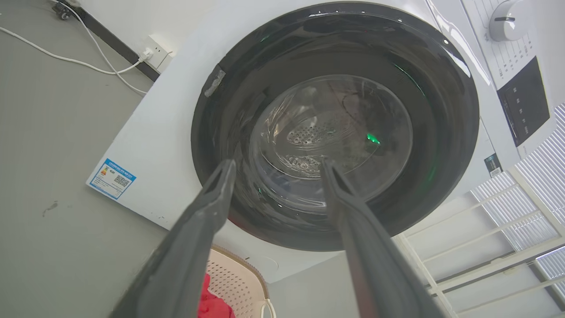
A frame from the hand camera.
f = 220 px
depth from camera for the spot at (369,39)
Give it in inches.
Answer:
11.7 inches
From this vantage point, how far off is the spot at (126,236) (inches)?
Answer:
20.1 inches
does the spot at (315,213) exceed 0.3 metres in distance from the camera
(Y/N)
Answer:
Y
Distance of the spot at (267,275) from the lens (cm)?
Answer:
69.6 centimetres
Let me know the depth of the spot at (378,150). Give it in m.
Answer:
0.445 metres
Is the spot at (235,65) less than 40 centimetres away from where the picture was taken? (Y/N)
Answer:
Y
